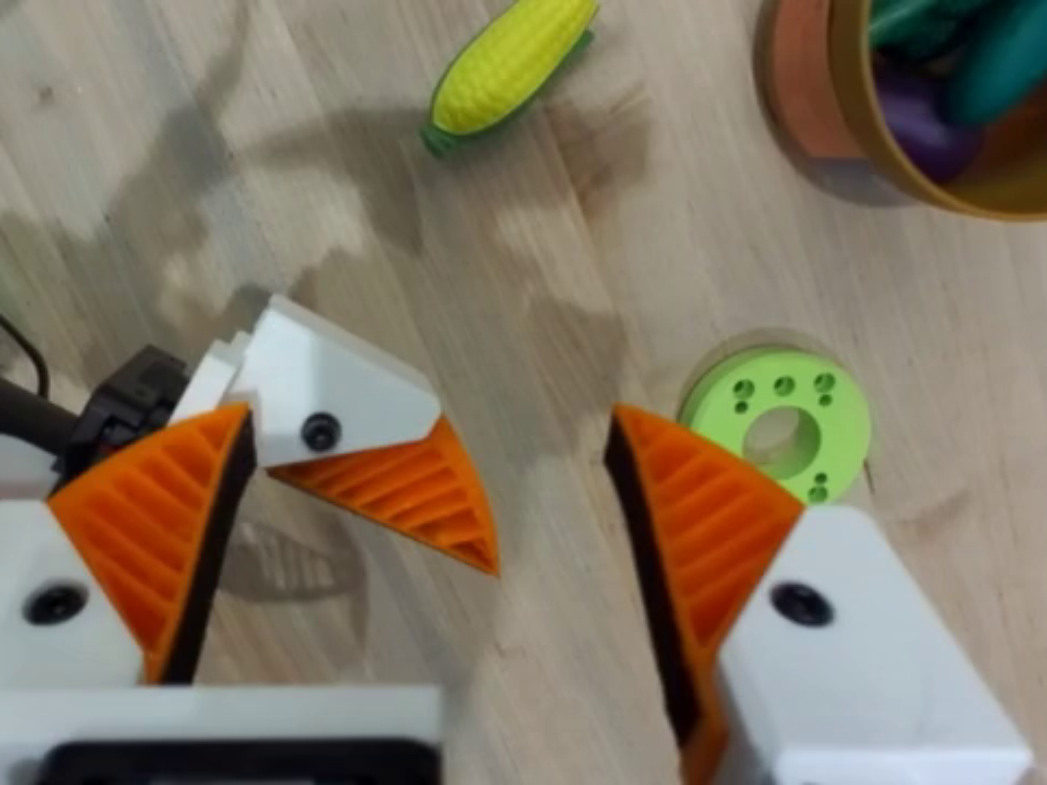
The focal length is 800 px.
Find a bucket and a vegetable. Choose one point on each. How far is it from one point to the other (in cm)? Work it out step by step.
Bucket: at (823, 110), depth ≈ 29.8 cm
Vegetable: at (511, 62), depth ≈ 32.4 cm
Difference across the image ≈ 11.7 cm
Depth difference = 32.4 − 29.8 = 2.6 cm
Total distance = √(difference across the image² + depth difference²) = √(11.7² + 2.6²) = 12.0 cm
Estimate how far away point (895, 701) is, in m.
0.102
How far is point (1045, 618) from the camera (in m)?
0.436
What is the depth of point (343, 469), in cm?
22.3
